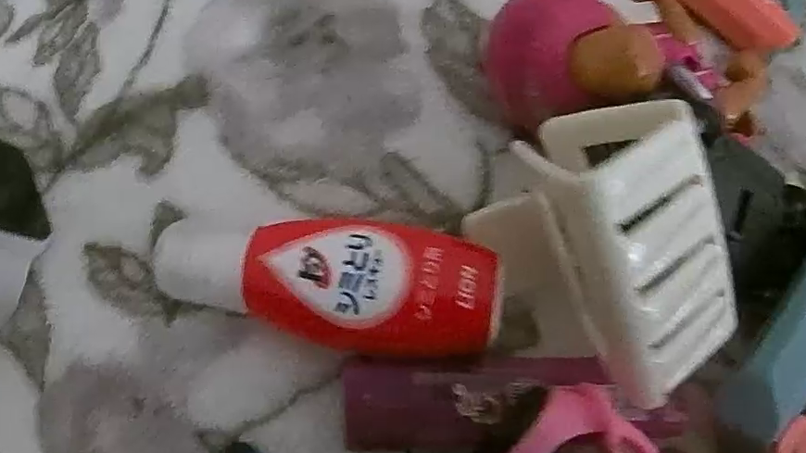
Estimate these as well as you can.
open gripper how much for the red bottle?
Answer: Approximately 26 mm.
